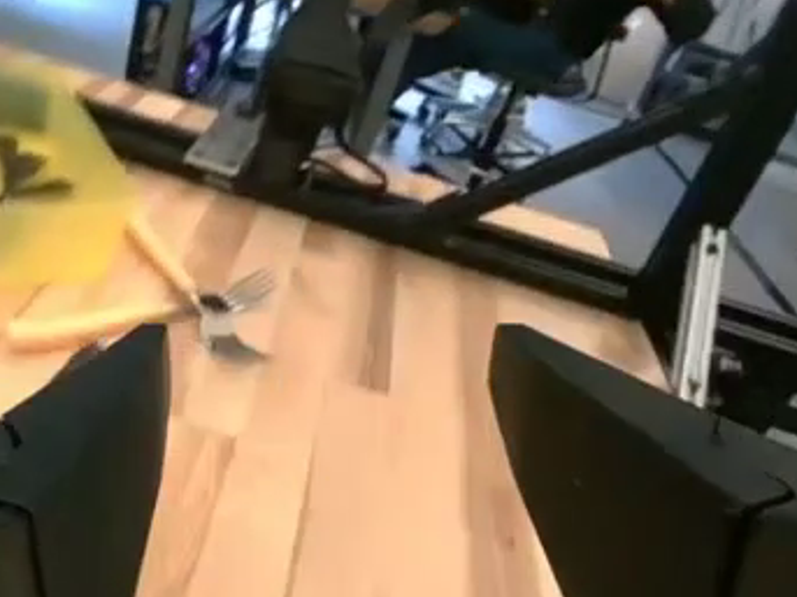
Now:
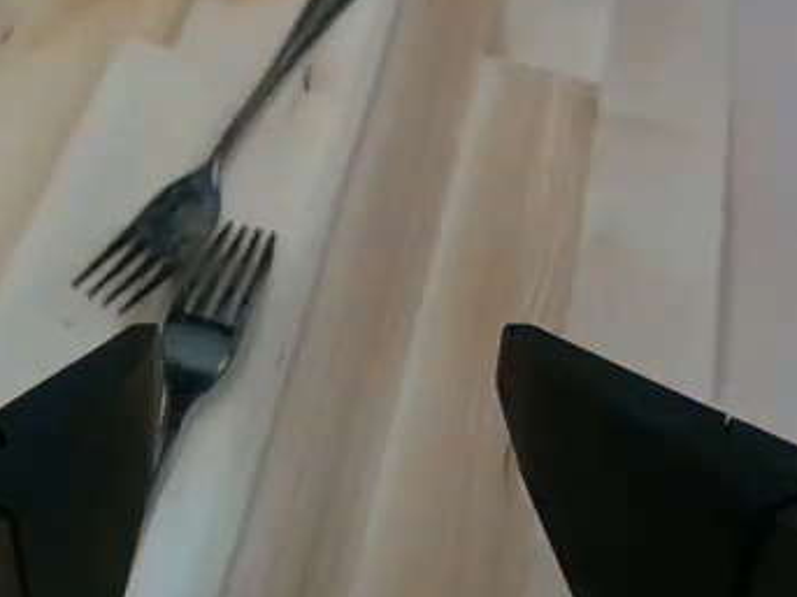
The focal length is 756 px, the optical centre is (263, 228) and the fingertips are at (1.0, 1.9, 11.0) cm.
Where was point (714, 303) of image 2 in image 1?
[288, 564]
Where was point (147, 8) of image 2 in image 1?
out of view
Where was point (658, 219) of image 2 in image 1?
[262, 517]
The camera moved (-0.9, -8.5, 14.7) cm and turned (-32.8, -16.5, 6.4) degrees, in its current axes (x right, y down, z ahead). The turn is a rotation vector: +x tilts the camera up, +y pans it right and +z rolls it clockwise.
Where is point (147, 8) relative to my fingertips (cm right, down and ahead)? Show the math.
In image 1: out of view, so can't triangulate
Estimated depth ≈ 29.2 cm
Right of the camera = (x - centre x) · depth / focal length = (147 - 263) · 29.2 / 756 = -4.5 cm
Down from the camera = (y - centre y) · depth / focal length = (8 - 228) · 29.2 / 756 = -8.5 cm
Offset = (right, down, depth) - fingertips = (-4.5, -8.5, 29.2) - (1.0, 1.9, 11.0) = (-5.5, -10.4, 18.2) cm
Between the fingers? no
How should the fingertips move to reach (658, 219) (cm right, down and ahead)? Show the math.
In image 1: (262, 517)
Lens distortion: small
With the camera's turn undone = (262, 517) rotated by (32.8, 16.5, -6.4) degrees = (494, 55)
Parallax in x = 494 - 658 = -164 px
Pixels from centre = 494 - 263 = 231 px
Depth = (focal length · move right - pixels from centre · move ahead) / parallax = (756 · (-0.9) - 231 · 14.7) / (-164) = (-680.4 - 3395.7) / (-164) = -4076.1 / (-164) = 24.9 cm
Right of the camera = (x - centre x) · depth / focal length = (658 - 263) · 24.9 / 756 = 13.0 cm
Down from the camera = (y - centre y) · depth / focal length = (219 - 228) · 24.9 / 756 = -0.3 cm
Offset = (right, down, depth) - fingertips = (13.0, -0.3, 24.9) - (1.0, 1.9, 11.0) = (12.0, -2.2, 13.9) cm
Between the fingers? no
